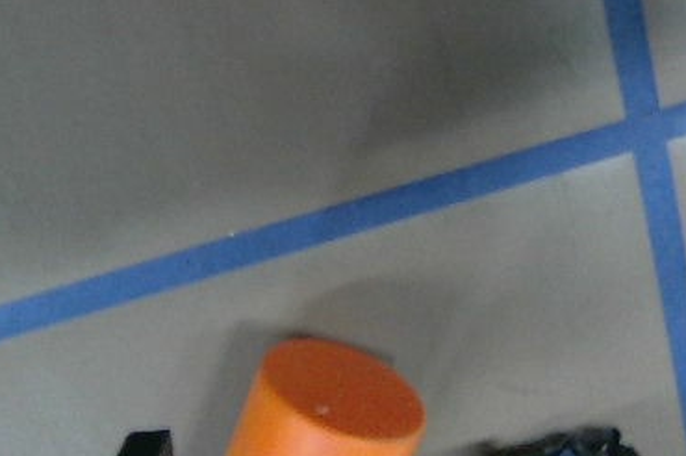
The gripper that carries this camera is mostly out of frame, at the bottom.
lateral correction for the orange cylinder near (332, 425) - Left
